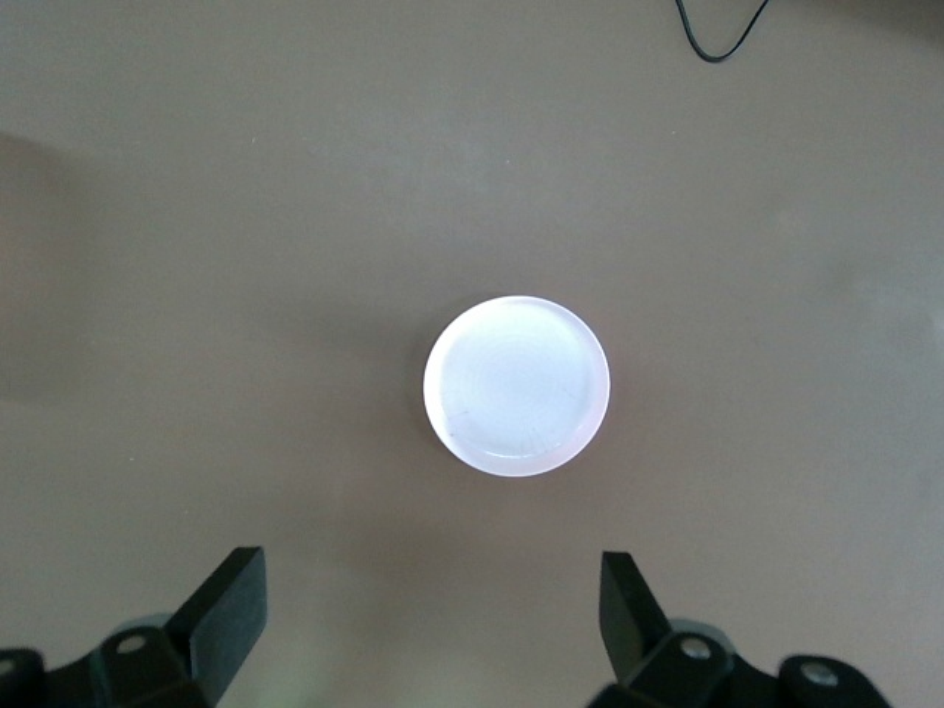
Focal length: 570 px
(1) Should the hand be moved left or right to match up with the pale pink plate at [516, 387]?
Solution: right
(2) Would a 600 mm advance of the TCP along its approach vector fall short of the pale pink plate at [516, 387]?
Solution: no
